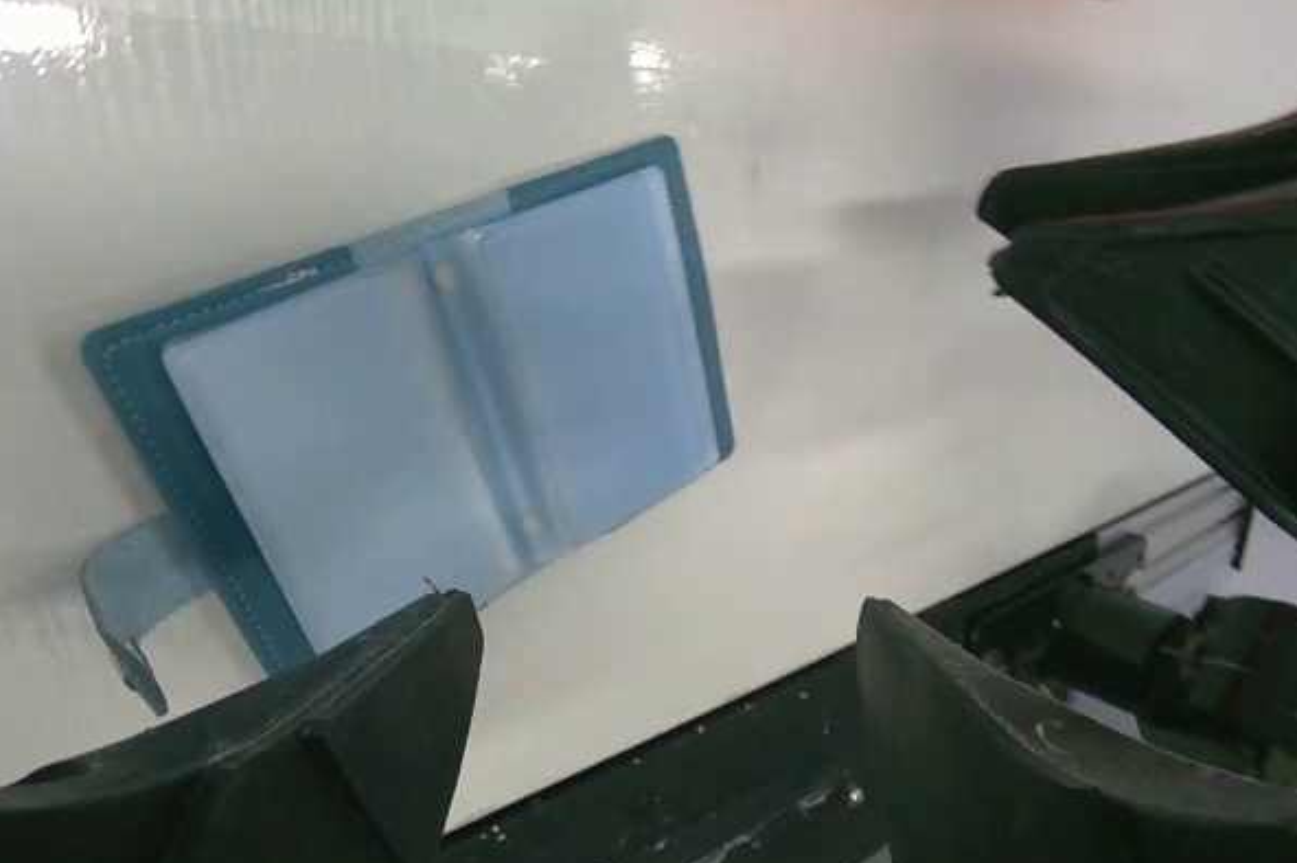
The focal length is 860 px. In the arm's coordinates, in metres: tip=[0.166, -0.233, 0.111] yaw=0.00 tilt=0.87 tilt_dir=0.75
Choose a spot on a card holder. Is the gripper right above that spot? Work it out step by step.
Card holder: pixel (441, 401)
Spot straight below the gripper: (429, 481)
Error right in the picture ≈ 0.005 m
Error up in the picture ≈ 0.019 m
Picture right, in the arm's axes = (cos(yaw), sin(yaw)) = (cos(0.00), sin(0.00)) = (1.000, 0.000)
Picture up, in the arm's axes = (-sin(yaw), cos(yaw)) = (0.000, 1.000)
Move = error right × picture right + error up × picture up = 0.005 × (1.000, 0.000) + 0.019 × (0.000, 1.000) = (0.005, 0.019) m
Goal = tip + move = (0.166, -0.233) + (0.005, 0.019) = (0.171, -0.214) m
Distance to move = √(0.005² + 0.019²) = 0.01965 m
Lined up (within 0.02 m)? 0.01965 < 0.02, so yes
